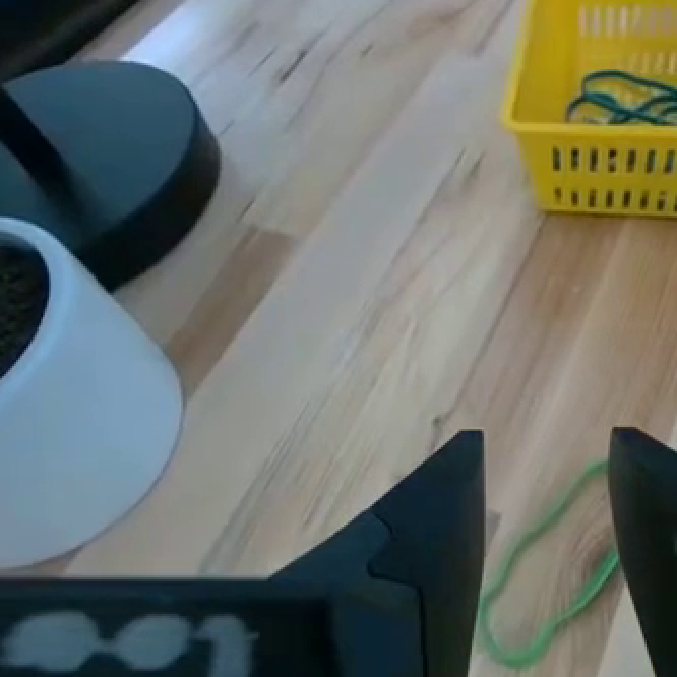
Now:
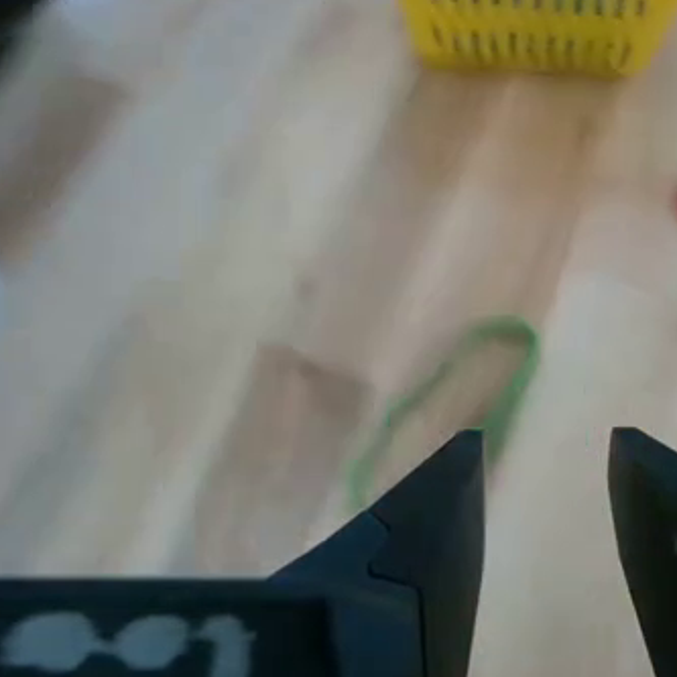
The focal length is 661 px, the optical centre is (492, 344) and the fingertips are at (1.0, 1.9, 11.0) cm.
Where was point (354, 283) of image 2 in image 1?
[481, 420]
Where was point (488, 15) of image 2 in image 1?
[605, 176]
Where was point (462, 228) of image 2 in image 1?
[581, 369]
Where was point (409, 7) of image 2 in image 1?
[534, 170]
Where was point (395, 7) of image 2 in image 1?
[521, 170]
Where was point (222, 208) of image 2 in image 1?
[366, 347]
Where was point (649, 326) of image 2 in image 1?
out of view
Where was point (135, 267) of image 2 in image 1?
[291, 400]
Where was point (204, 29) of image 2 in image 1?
[356, 188]
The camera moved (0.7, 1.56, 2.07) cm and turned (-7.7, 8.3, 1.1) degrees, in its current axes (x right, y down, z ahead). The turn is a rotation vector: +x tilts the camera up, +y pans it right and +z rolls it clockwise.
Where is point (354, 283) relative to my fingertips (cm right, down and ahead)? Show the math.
Same point in image 1: (481, 420)
Lens distortion: small
With the camera's turn undone = (481, 420) rotated by (7.7, -8.3, -1.1) degrees = (385, 332)
Parallax in y = 332 - 283 = 49 px
Pixels from centre = 332 - 344 = -12 px
Depth = (focal length * move down - pixels from centre * move ahead) / parallax = (661 * 1.56 - (-12) * 2.07) / 49 = (1031.16 - (-24.84)) / 49 = 1056 / 49 = 21.6 cm
Right of the camera = (x - centre x) * depth / focal length = (354 - 492) * 21.6 / 661 = -4.5 cm
Down from the camera = (y - centre y) * depth / focal length = (283 - 344) * 21.6 / 661 = -2.0 cm
Offset = (right, down, depth) - fingertips = (-4.5, -2.0, 21.6) - (1.0, 1.9, 11.0) = (-5.5, -3.9, 10.6) cm
If I closed now, would that point be between the fingertips? no
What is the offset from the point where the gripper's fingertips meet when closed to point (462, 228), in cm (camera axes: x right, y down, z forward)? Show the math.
Same point in image 1: (581, 369)
Lens distortion: small
With the camera's turn undone = (581, 369) rotated by (7.7, -8.3, -1.1) degrees = (484, 279)
Parallax in y = 279 - 228 = 51 px
Pixels from centre = 279 - 344 = -65 px
Depth = (focal length * move down - pixels from centre * move ahead) / parallax = (661 * 1.56 - (-65) * 2.07) / 51 = (1031.16 - (-134.55)) / 51 = 1165.71 / 51 = 22.9 cm
Right of the camera = (x - centre x) * depth / focal length = (462 - 492) * 22.9 / 661 = -1.0 cm
Down from the camera = (y - centre y) * depth / focal length = (228 - 344) * 22.9 / 661 = -4.0 cm
Offset = (right, down, depth) - fingertips = (-1.0, -4.0, 22.9) - (1.0, 1.9, 11.0) = (-2.0, -5.9, 11.9) cm
If I closed now, would that point be between the fingertips? no
